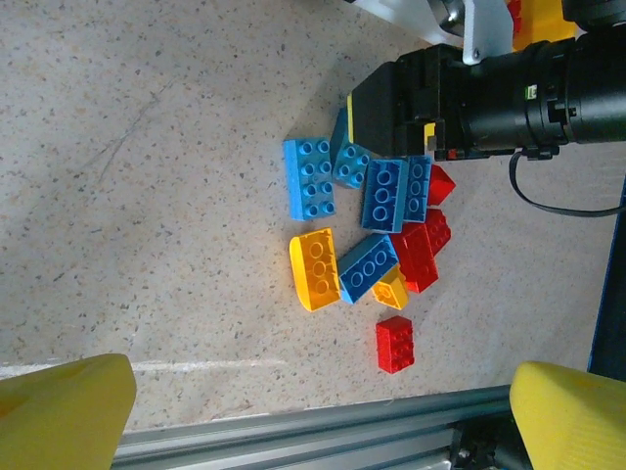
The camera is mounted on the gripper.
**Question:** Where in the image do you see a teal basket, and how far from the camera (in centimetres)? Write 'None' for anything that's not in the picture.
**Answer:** None

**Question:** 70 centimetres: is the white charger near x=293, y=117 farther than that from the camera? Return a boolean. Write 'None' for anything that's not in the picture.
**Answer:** None

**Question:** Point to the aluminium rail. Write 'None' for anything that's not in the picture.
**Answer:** x=294, y=442

